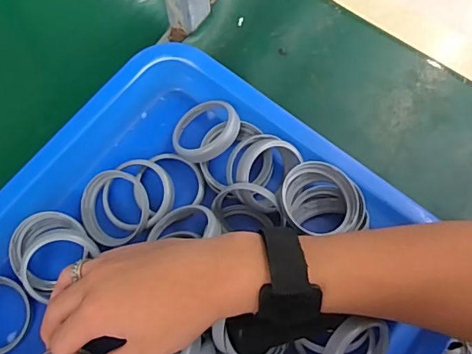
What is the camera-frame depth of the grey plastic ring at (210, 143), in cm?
40.6
